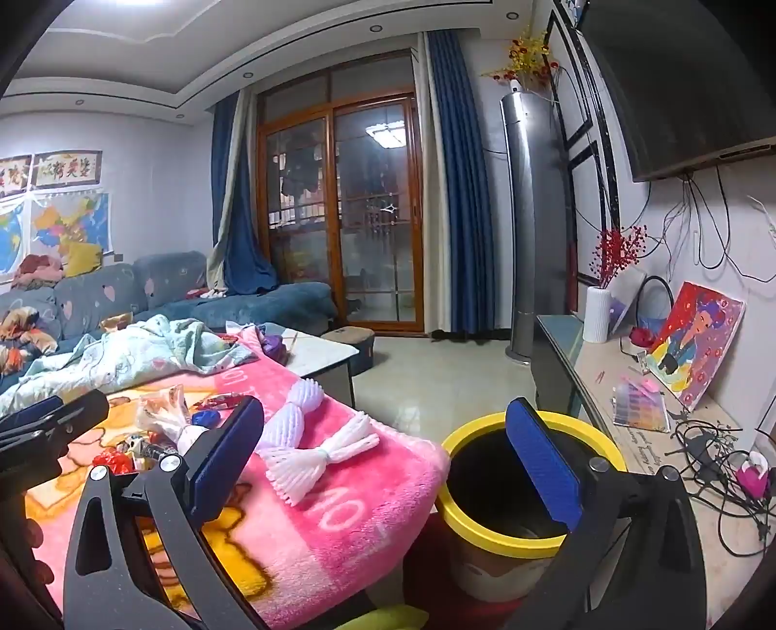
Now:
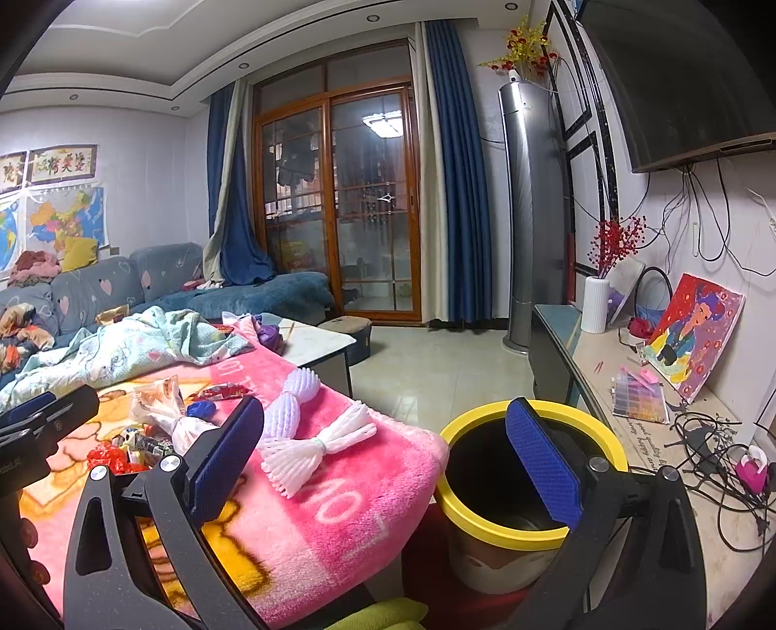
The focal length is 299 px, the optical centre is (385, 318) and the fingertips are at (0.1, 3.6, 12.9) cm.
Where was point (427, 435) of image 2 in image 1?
[428, 445]
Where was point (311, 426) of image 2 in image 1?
[314, 436]
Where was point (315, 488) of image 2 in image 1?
[318, 497]
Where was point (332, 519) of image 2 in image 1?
[335, 526]
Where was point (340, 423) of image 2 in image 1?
[343, 434]
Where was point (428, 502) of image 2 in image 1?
[430, 511]
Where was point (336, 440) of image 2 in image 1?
[340, 450]
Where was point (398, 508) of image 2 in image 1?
[400, 516]
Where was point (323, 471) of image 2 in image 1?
[327, 480]
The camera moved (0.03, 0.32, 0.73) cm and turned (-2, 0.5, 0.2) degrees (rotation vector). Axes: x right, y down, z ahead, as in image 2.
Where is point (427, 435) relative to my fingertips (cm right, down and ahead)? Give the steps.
Match in image 1: (428, 445)
Lens distortion: small
Corrected for the turn = (428, 445) rotated by (2, -0.5, -0.2) degrees = (425, 433)
Shift in x = 425 - 427 = -2 px, too small to triangulate
Depth by eye: about 32.9 cm
Right of the camera: about 4.9 cm
Down from the camera: about 13.8 cm
From the fingertips = (right, down, depth) - fingertips = (4.9, 13.8, 32.9) - (0.1, 3.6, 12.9) = (4.8, 10.2, 20.0) cm
Between the fingers? no
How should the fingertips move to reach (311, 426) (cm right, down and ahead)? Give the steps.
Match in image 1: (314, 436)
Lens distortion: small
Corrected for the turn = (314, 436) rotated by (2, -0.5, -0.2) degrees = (313, 425)
Shift in x = 313 - 311 = 2 px, too small to triangulate
Depth by eye: about 35.6 cm
Right of the camera: about -9.5 cm
Down from the camera: about 13.9 cm
From the fingertips = (right, down, depth) - fingertips = (-9.5, 13.9, 35.6) - (0.1, 3.6, 12.9) = (-9.6, 10.3, 22.7) cm
Between the fingers? no
